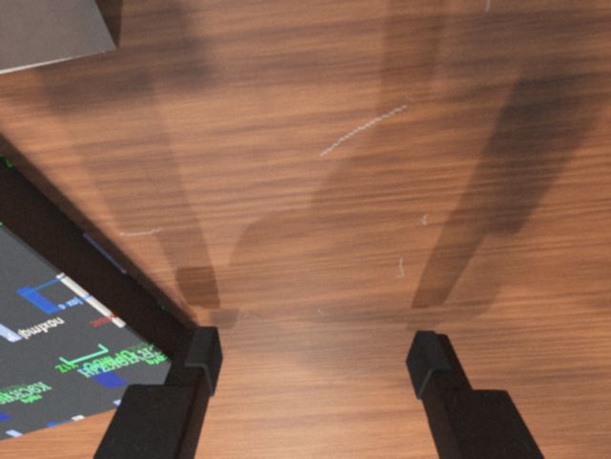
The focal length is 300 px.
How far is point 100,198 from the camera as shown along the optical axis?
11.1cm

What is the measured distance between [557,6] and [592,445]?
1.107 feet

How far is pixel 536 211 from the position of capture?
0.387ft

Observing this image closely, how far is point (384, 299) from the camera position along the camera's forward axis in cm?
14.5

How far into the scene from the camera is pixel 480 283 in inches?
5.51

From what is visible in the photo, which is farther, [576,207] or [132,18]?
[576,207]

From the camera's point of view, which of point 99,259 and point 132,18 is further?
point 99,259

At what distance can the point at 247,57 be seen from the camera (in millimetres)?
86

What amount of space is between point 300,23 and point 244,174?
4.8cm

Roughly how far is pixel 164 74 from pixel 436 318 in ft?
0.508

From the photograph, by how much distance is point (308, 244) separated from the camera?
0.125m

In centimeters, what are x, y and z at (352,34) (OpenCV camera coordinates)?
(1.3, -5.3, 8.4)

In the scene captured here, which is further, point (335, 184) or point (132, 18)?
point (335, 184)

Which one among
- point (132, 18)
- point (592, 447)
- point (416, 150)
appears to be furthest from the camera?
point (592, 447)

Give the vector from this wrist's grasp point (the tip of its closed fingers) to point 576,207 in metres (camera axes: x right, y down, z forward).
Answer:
(0.100, -0.062, -0.024)

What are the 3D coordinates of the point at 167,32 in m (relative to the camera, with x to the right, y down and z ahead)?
(-0.037, -0.053, 0.082)

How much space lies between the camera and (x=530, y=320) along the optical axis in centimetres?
15.6

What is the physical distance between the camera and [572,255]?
0.131 metres

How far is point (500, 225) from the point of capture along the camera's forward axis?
12.1 centimetres

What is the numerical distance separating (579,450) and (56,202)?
40.6 centimetres

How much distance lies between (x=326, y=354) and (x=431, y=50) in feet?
0.487

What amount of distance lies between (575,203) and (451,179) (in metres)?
0.052

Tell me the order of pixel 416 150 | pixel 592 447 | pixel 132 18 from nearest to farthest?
pixel 132 18 → pixel 416 150 → pixel 592 447

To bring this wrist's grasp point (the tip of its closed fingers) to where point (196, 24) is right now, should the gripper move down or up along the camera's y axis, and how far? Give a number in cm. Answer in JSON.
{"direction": "up", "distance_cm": 10.9}

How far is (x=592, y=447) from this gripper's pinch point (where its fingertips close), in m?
0.289

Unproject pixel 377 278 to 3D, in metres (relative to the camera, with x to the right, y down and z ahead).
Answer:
(0.032, 0.022, 0.137)

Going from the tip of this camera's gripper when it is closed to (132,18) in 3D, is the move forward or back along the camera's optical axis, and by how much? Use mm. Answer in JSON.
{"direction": "back", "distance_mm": 61}
